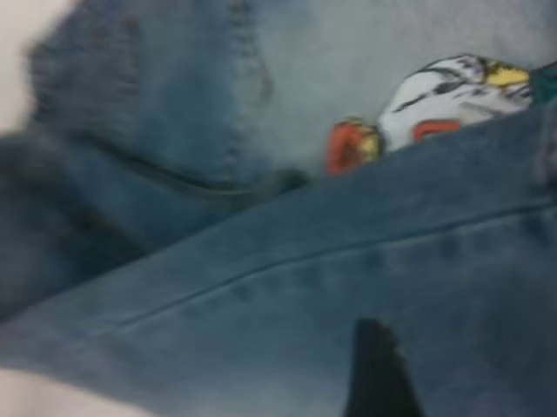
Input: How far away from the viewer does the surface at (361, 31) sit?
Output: 0.215 metres or so.
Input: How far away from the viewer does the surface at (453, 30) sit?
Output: 0.186 metres or so.
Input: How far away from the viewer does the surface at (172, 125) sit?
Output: 0.314 metres or so.
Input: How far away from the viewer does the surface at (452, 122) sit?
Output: 0.182 metres or so.
